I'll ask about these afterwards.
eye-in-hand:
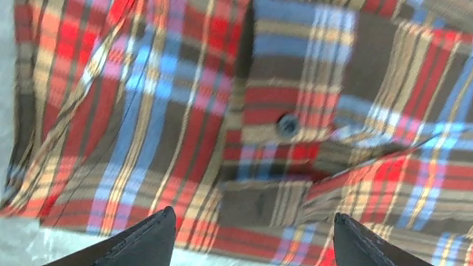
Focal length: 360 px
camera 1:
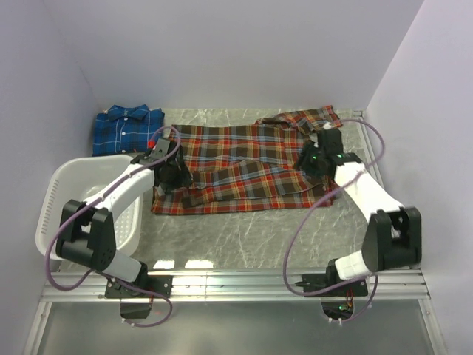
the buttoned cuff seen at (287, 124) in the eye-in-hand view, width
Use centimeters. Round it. 5
